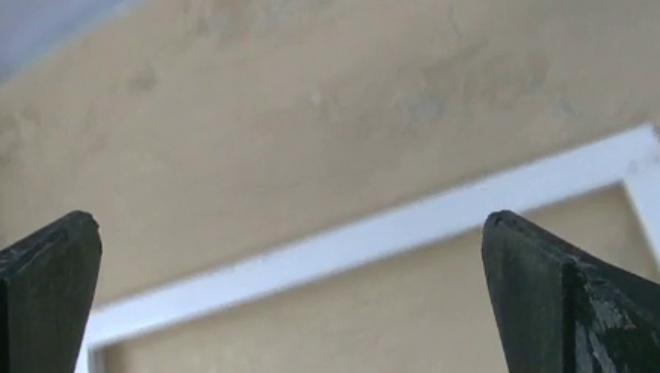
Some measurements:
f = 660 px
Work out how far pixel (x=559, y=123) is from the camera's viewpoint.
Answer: Approximately 32.6 cm.
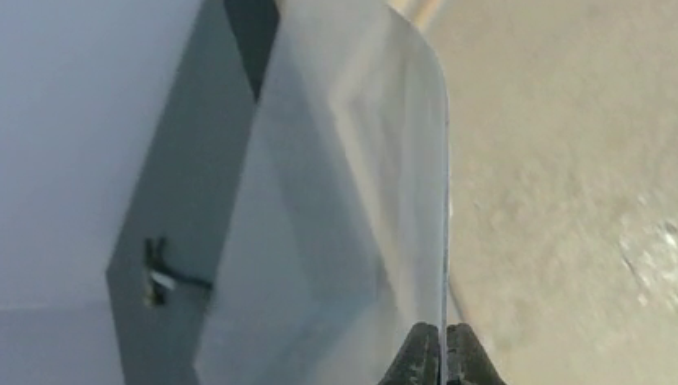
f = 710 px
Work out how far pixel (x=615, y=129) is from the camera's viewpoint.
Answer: Approximately 28.4 cm.
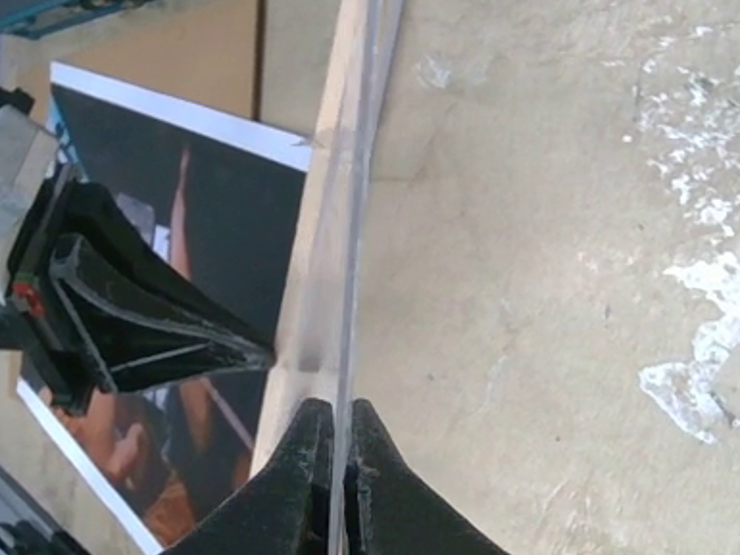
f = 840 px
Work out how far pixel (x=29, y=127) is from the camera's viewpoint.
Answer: Approximately 30.5 cm.
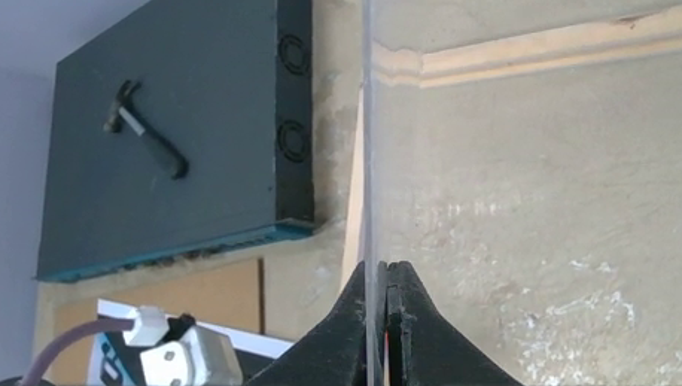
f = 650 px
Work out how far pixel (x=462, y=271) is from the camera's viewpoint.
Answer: Approximately 44.3 cm.
